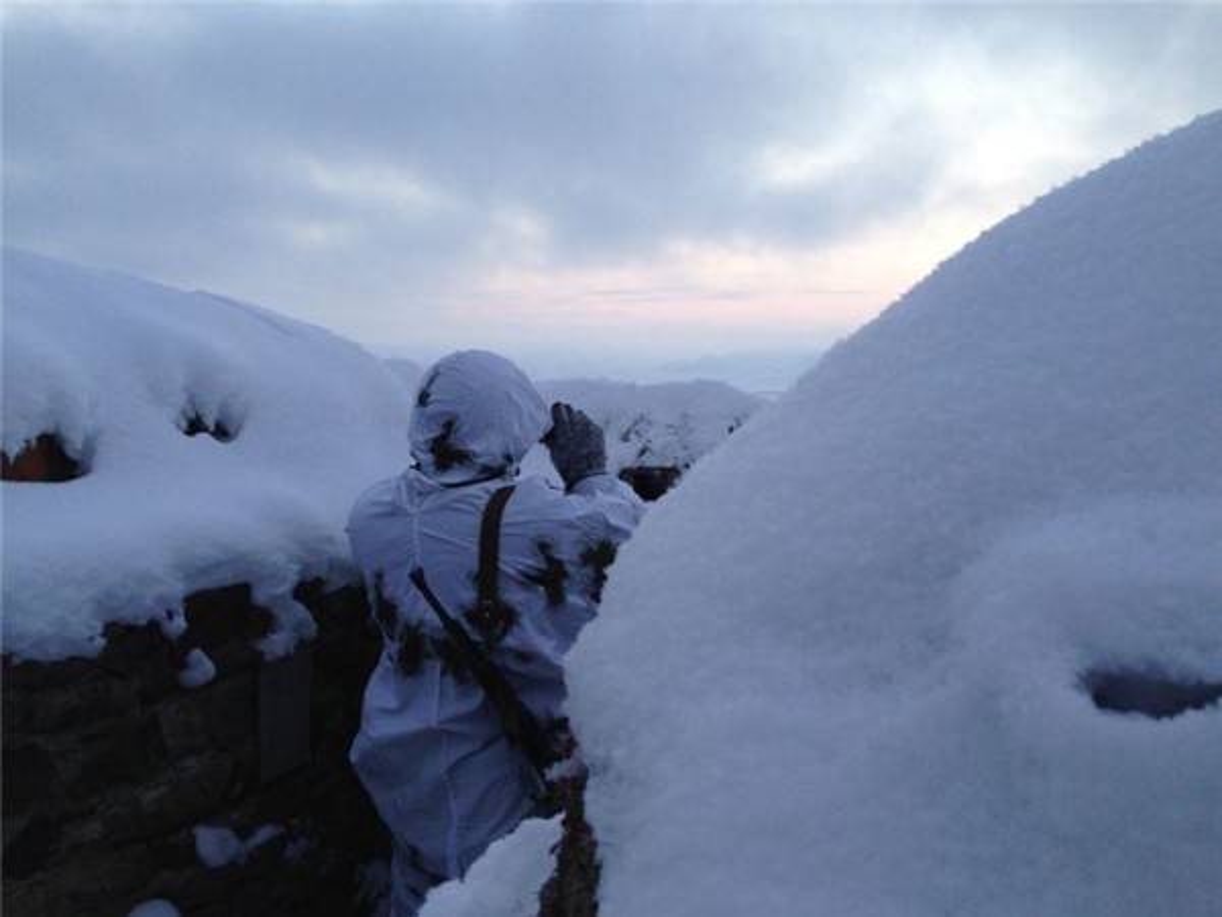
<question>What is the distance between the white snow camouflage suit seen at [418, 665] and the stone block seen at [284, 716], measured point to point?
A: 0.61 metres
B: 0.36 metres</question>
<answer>B: 0.36 metres</answer>
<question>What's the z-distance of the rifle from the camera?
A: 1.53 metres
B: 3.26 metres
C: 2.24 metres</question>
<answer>C: 2.24 metres</answer>
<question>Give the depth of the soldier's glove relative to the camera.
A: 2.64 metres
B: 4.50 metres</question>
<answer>A: 2.64 metres</answer>
